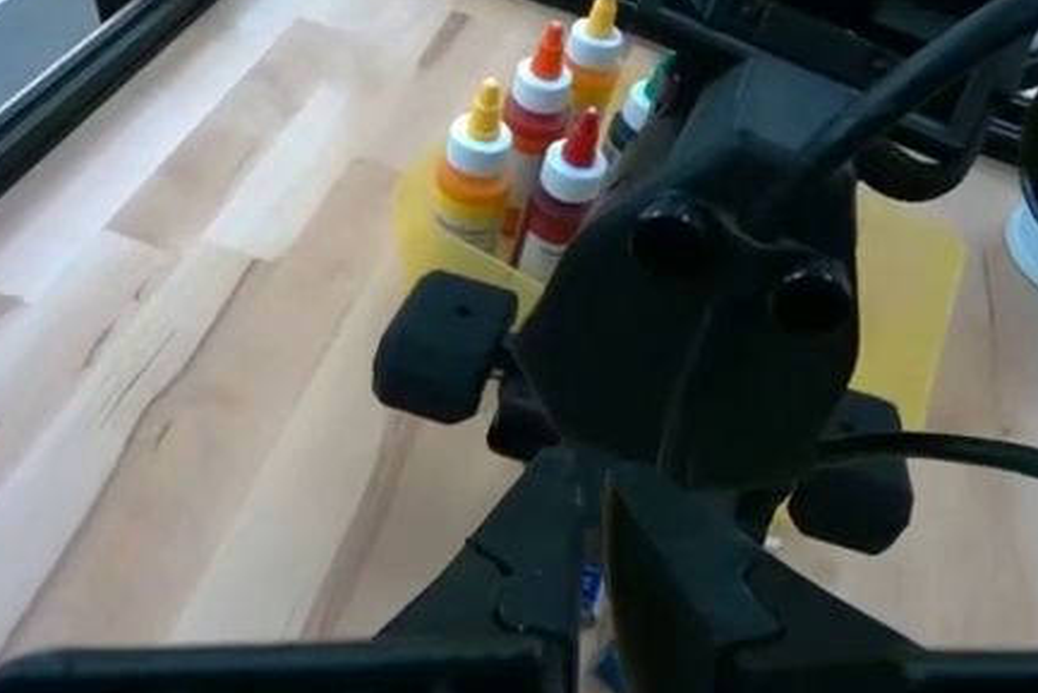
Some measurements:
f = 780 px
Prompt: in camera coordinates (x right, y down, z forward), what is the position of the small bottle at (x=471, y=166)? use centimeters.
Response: (-2.5, -8.0, 33.7)

